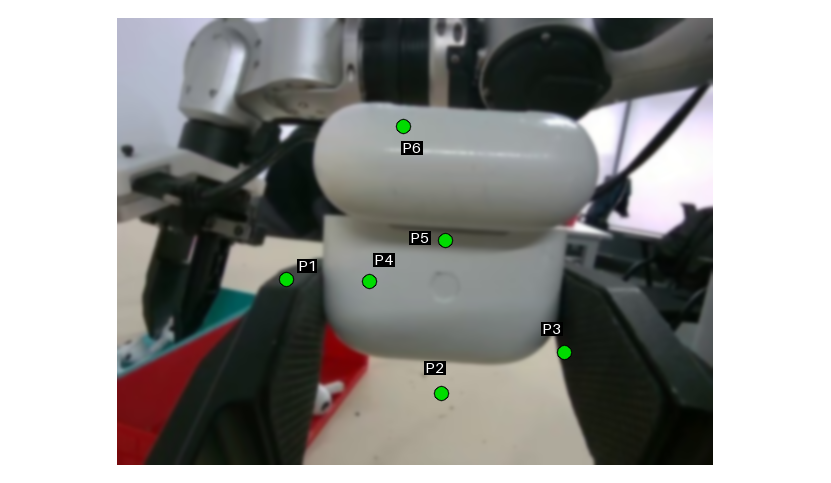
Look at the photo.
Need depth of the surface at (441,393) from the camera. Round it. 0.36 m
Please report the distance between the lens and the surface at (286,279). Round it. 0.08 m
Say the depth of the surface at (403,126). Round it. 0.08 m
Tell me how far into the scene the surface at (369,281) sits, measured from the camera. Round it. 0.09 m
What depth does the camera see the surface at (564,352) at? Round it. 0.09 m
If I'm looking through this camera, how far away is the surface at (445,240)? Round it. 0.09 m
